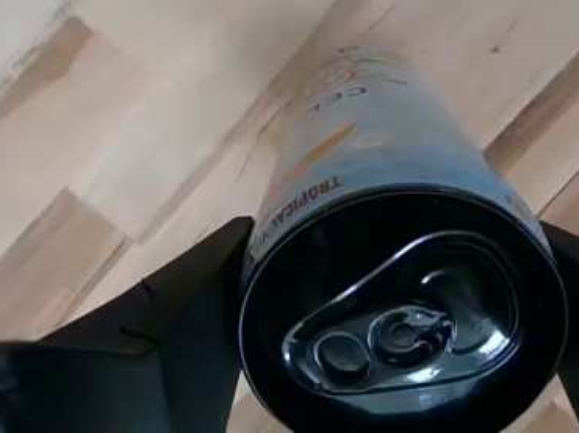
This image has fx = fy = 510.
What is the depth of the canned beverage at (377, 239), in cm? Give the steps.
True size ≈ 4.7 cm
Opposite edges: (252, 239), (545, 239)
Apparent size = 545 - 252 = 293 px
Depth = focal length × true size / apparent size = 510 × 4.7 / 293 = 8.2 cm
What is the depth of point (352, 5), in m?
0.23
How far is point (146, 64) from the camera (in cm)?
22.2
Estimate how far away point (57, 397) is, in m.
0.04
